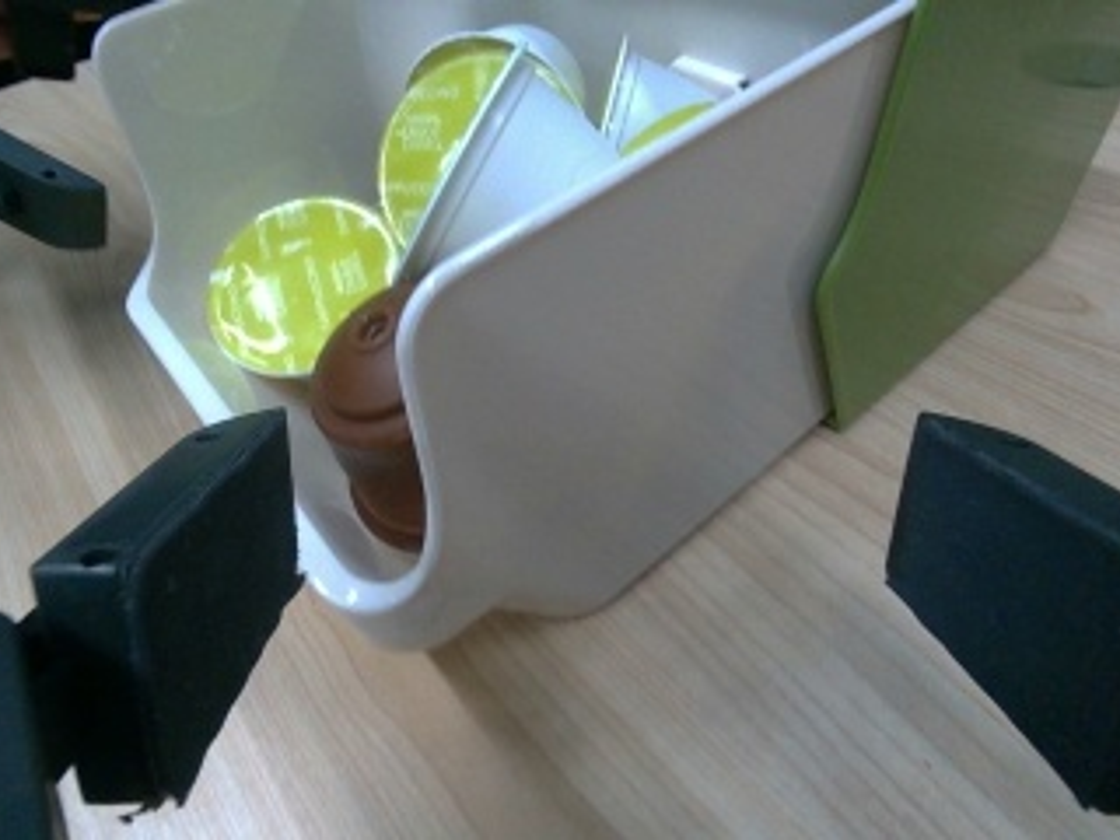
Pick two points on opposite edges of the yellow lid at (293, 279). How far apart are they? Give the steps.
Physical size ≈ 5.3 cm
Edge pixels: (227, 354), (360, 205)
Size in pixels = √((360 − 227)² + (354 − 205)²) = 200 px
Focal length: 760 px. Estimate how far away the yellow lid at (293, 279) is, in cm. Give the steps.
Depth = focal length × physical size / size in pixels = 760 × 5.3 / 200 = 20.1 cm
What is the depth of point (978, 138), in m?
0.160
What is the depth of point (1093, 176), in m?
0.278
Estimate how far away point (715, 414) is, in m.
0.160
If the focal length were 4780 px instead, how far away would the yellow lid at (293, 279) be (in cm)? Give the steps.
Depth = focal length × physical size / size in pixels = 4780 × 5.3 / 200 = 126.7 cm
